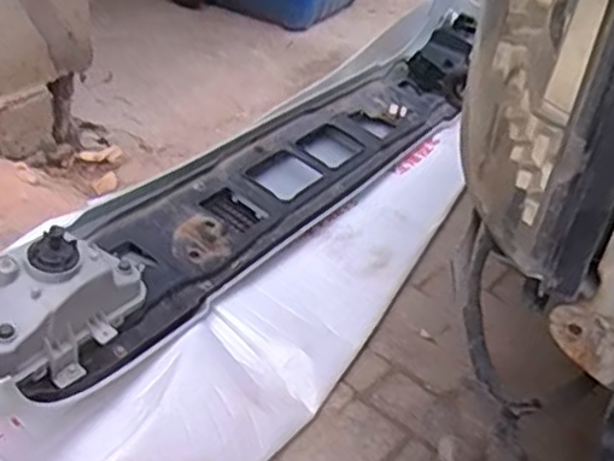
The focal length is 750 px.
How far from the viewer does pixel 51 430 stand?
102.8 centimetres

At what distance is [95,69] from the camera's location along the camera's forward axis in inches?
79.31

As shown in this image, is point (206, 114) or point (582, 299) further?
point (206, 114)

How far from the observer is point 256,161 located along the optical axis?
5.091ft

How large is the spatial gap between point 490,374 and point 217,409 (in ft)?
1.76

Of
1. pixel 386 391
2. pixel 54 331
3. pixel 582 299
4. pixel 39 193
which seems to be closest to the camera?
pixel 582 299

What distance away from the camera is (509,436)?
586 millimetres

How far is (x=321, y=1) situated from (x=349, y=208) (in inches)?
38.98

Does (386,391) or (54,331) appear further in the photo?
(386,391)

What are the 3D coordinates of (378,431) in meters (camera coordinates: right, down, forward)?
(0.108, 0.307, 1.158)

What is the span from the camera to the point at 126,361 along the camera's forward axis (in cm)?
105.1

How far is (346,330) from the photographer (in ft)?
4.28

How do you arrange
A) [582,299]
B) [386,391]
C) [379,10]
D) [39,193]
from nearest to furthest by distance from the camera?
[582,299], [386,391], [39,193], [379,10]

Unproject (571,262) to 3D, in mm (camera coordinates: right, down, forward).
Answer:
(128, 16, 374)

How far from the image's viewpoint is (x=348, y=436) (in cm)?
113.6

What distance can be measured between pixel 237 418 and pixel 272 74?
51.41 inches

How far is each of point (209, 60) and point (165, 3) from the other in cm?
47.4

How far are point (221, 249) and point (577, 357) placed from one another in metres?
0.92

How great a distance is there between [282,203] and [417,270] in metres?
0.29

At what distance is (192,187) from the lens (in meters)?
1.40

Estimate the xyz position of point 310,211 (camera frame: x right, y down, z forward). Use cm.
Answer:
(0.6, -3.7, 147.3)

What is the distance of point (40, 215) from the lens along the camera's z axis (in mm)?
1272

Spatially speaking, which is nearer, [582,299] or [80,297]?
[582,299]
